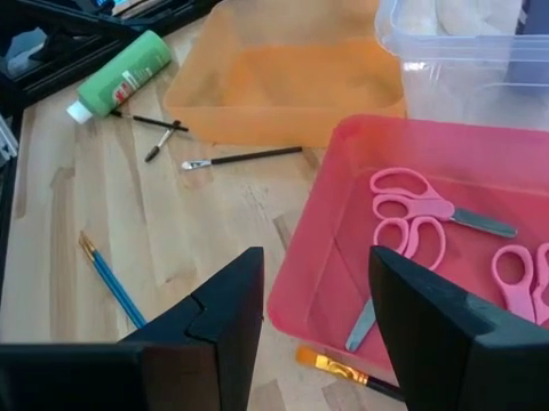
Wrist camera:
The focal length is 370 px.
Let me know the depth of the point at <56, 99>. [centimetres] 61.2
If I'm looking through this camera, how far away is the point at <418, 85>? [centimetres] 26.2
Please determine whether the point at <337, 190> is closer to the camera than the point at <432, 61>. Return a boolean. false
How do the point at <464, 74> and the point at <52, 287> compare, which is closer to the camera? point at <464, 74>
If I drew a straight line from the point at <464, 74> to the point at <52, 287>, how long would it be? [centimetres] 43.9
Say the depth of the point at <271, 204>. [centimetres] 37.6
